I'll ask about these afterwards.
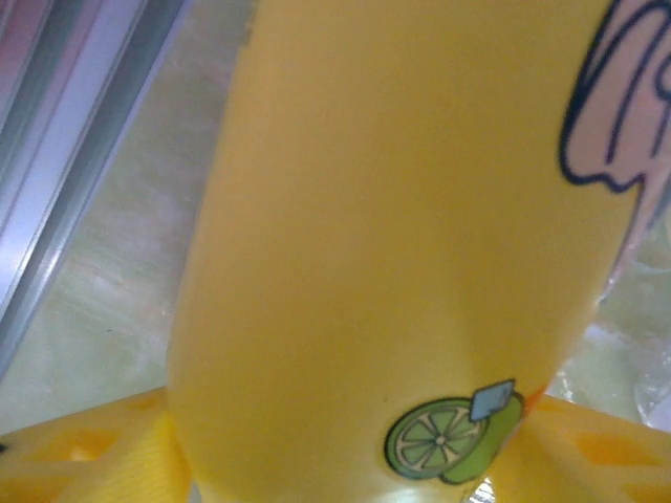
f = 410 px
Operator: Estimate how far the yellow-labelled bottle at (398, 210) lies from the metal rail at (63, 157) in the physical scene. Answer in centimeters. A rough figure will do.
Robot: 10 cm
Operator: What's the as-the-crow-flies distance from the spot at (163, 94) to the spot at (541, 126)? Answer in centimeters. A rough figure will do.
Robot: 9 cm
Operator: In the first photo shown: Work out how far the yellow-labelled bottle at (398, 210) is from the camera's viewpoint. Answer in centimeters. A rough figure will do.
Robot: 5 cm
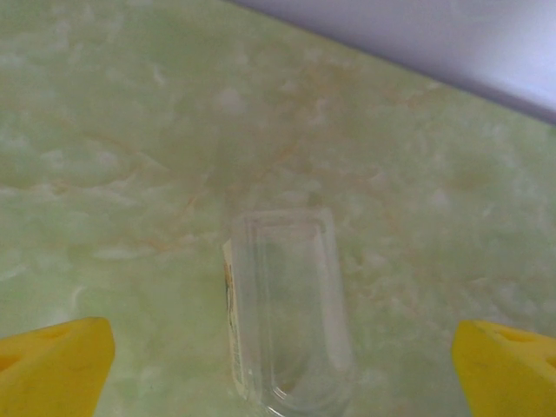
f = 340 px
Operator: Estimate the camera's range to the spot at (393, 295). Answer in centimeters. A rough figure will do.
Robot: 24 cm
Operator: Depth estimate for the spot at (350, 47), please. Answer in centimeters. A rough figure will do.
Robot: 30 cm
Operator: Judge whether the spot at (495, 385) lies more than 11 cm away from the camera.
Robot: no
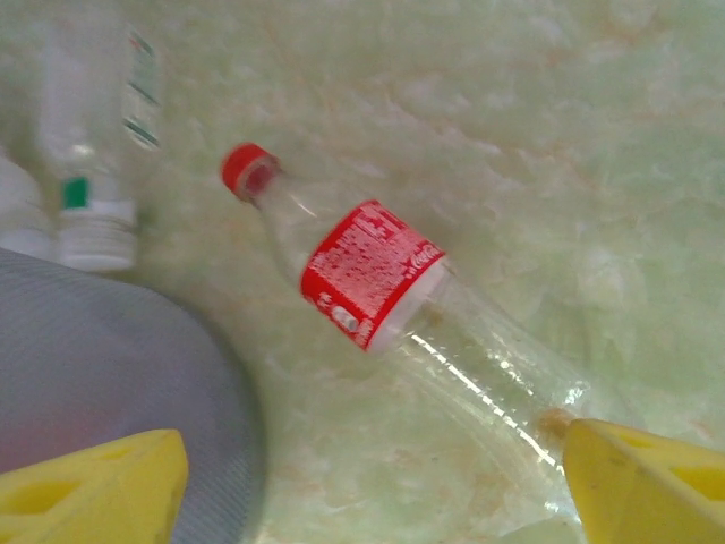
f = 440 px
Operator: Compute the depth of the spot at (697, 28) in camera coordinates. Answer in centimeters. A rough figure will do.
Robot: 24 cm
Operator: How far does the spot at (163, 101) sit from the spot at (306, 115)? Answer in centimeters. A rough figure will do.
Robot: 11 cm
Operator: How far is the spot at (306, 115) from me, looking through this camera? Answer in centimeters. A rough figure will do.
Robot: 28 cm
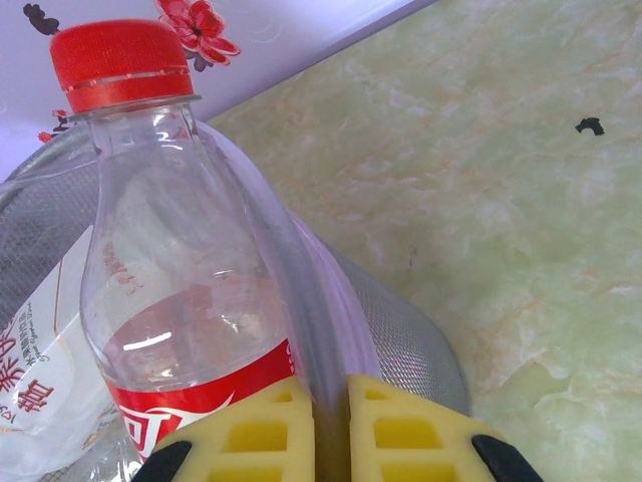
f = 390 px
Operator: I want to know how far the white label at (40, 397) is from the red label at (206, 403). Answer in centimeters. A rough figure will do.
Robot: 11 cm
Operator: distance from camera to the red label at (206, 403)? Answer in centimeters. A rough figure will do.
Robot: 10 cm
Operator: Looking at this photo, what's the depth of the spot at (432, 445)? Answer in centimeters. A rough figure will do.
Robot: 7 cm
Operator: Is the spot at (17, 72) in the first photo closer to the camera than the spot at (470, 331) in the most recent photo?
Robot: yes
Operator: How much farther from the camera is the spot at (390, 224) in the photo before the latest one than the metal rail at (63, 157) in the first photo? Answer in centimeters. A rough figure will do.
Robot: 10 cm
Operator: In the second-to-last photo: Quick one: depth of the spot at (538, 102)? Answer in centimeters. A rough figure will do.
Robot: 25 cm
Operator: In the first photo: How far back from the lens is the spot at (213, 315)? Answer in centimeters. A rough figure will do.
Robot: 6 cm
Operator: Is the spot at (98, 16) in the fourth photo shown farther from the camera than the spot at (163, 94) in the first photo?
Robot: yes
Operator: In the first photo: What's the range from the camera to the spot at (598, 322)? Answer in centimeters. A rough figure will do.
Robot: 12 cm
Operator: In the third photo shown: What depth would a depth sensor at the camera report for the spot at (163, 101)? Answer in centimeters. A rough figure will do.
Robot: 31 cm
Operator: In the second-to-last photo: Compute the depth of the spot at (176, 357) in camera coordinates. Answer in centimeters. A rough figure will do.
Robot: 21 cm
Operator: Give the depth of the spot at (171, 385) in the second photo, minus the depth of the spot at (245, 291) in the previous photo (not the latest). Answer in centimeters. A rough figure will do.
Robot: -9 cm
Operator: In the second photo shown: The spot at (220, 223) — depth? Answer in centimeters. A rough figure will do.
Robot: 22 cm
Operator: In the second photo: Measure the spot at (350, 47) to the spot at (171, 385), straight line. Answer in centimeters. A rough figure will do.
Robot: 29 cm
